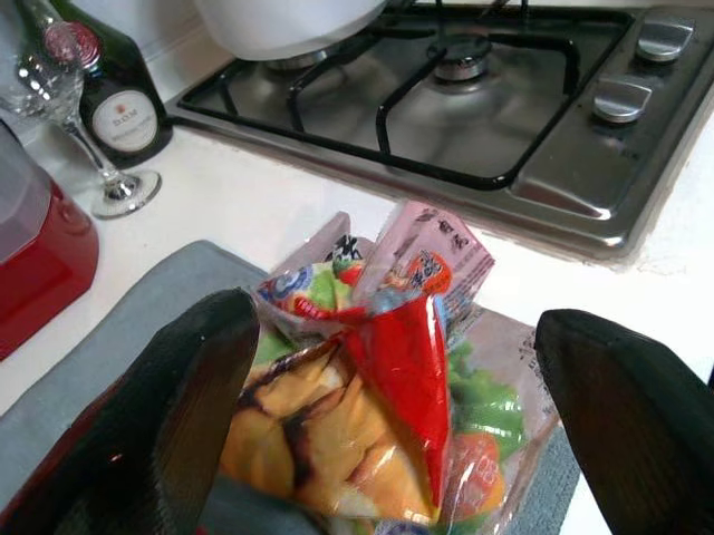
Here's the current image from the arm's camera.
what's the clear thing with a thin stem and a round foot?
a stemmed glass
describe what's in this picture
A gripper's two dark fingers are around some crumpled, colourful food packaging on a grey mat, with a gas hob, a white pot, a dark bottle and a stemmed glass on the white counter behind.
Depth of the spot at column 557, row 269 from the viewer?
25.3 cm
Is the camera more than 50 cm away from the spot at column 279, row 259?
no
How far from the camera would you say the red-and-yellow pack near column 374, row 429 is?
14.7 cm
